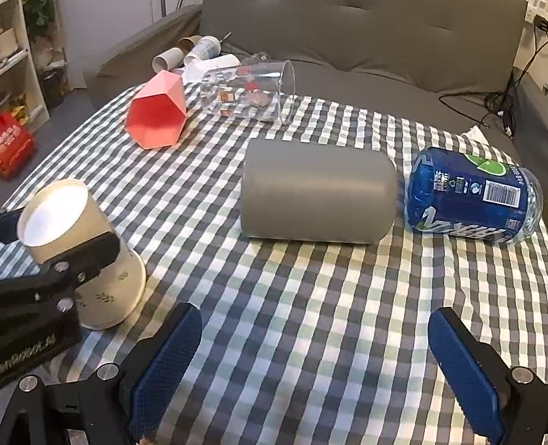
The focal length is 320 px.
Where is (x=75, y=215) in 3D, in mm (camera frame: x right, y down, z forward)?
(-111, -4, 150)

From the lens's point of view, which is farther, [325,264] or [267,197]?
[325,264]

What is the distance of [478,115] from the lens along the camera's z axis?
811 mm

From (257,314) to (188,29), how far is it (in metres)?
1.19

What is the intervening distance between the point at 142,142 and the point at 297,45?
888 mm

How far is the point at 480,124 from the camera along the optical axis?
76.9cm

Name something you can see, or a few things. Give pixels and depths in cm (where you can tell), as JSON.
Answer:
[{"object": "pink hexagonal cup", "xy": [158, 116], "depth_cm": 29.9}, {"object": "blue can-print cup", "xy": [475, 198], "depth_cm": 19.8}, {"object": "clear glass", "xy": [250, 91]}, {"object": "grey sofa", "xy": [367, 17], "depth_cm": 85.1}, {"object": "table", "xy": [367, 313], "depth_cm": 19.9}, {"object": "grey cup", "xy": [316, 193], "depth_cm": 19.5}]

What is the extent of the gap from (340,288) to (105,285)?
0.518ft

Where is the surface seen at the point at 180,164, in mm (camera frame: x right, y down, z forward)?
(-95, -57, 302)

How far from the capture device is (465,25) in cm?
74.1

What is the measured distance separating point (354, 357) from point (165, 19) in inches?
48.34

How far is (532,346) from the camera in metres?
0.17

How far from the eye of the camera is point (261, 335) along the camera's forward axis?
0.19 metres

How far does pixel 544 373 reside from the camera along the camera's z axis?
0.15 m

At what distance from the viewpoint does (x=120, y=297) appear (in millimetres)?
189

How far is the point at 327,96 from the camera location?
0.83 m

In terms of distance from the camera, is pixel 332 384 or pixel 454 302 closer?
pixel 332 384

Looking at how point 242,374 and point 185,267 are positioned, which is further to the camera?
point 185,267
